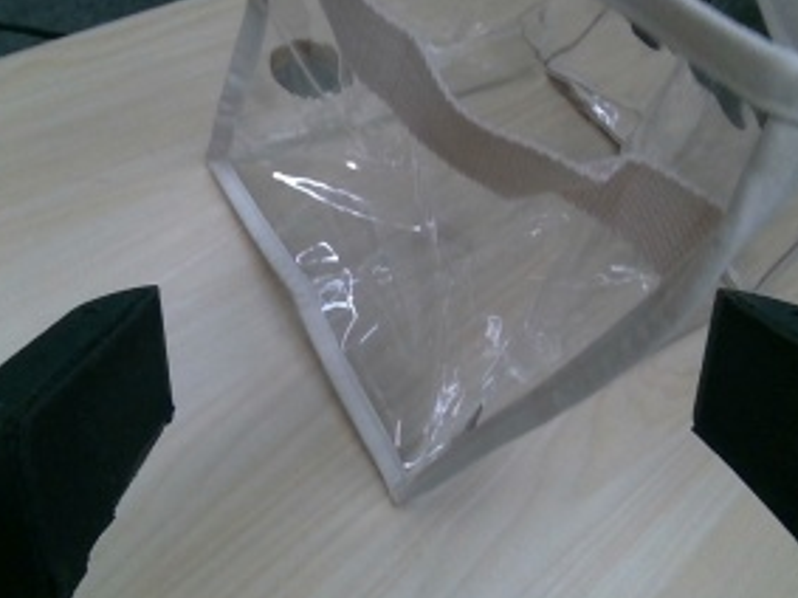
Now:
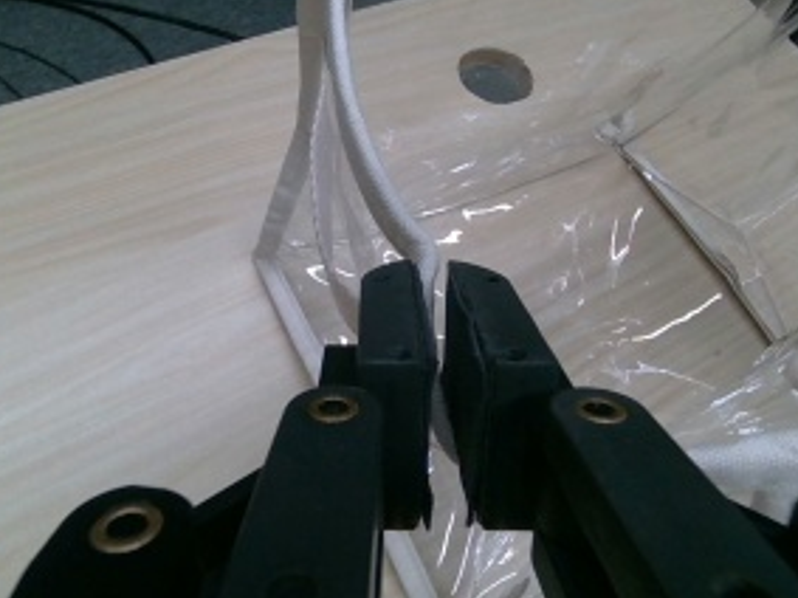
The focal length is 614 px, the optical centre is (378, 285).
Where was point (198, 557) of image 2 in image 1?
on the gripper
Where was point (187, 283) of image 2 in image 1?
out of view
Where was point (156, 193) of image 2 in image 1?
out of view
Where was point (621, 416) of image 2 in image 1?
on the gripper
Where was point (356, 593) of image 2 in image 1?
on the gripper
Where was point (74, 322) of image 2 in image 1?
out of view
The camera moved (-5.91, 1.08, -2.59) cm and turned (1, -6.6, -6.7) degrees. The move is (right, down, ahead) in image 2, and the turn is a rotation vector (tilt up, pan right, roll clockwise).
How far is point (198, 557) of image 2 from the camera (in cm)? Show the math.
In image 1: it moves with the camera, so can't triangulate
Depth by eye: about 6.2 cm
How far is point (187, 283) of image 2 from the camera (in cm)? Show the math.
In image 1: out of view, so can't triangulate
Depth by eye: about 30.4 cm
